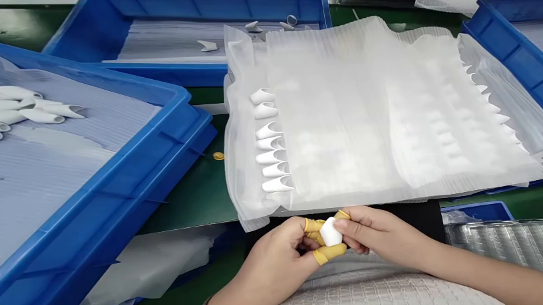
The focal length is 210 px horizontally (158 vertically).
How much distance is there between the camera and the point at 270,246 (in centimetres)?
20.3

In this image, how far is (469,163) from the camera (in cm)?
22.6

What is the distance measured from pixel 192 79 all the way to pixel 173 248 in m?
0.692

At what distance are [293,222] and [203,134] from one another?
0.966 feet

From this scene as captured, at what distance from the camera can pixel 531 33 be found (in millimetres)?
464

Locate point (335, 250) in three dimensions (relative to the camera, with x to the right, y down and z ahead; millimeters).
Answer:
(65, 140, 201)

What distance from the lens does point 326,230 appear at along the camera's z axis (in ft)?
0.701

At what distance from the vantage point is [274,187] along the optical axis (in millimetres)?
282

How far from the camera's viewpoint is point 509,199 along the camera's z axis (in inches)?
33.71

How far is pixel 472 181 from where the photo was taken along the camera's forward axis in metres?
0.200

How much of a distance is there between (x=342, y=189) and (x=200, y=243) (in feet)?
2.253

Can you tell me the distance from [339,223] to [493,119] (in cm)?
34.1

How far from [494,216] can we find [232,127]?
1173mm

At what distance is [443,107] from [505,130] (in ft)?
0.370

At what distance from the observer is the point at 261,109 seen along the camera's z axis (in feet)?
1.173

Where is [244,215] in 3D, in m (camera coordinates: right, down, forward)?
(-0.030, 0.101, 0.263)

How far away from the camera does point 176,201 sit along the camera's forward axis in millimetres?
452

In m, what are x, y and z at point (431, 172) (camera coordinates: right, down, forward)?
(0.209, 0.033, 0.227)
